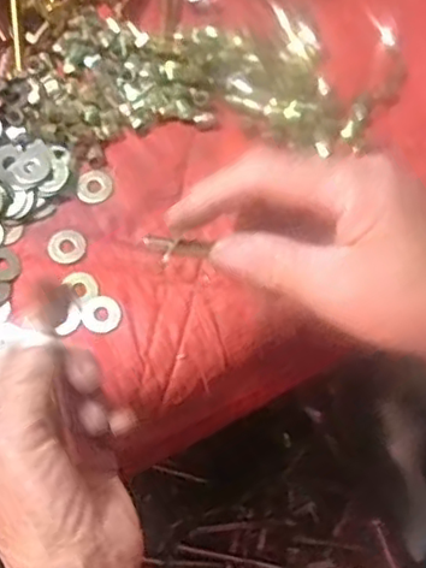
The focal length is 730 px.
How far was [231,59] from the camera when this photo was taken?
482 mm

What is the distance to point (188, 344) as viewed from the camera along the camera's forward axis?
0.412m

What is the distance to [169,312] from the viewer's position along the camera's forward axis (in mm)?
416

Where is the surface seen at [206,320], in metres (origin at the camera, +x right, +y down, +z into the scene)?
(-0.004, 0.021, 0.416)

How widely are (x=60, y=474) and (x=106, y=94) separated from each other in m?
0.262

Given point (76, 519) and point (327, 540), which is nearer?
point (76, 519)

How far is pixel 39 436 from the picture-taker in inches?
11.54

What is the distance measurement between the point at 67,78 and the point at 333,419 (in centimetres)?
51.0

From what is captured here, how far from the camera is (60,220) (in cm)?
44.0

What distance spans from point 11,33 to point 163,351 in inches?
8.98

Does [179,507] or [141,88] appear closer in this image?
[141,88]

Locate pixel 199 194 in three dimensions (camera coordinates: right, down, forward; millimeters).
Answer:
(-6, -35, 301)

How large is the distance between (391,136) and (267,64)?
90 mm

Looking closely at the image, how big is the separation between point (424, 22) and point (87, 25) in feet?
0.711

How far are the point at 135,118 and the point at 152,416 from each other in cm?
18.6

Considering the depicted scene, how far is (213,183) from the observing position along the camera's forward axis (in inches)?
11.82

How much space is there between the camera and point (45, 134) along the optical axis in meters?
0.451

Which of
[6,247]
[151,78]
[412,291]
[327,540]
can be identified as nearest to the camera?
[412,291]

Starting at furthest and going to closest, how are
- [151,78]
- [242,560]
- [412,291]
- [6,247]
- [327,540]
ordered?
[327,540]
[242,560]
[151,78]
[6,247]
[412,291]

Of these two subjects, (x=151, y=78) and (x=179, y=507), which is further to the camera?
(x=179, y=507)

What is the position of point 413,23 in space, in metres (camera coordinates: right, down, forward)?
(0.128, -0.166, 0.506)

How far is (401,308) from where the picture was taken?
0.941 feet

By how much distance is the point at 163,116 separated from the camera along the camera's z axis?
1.534 ft
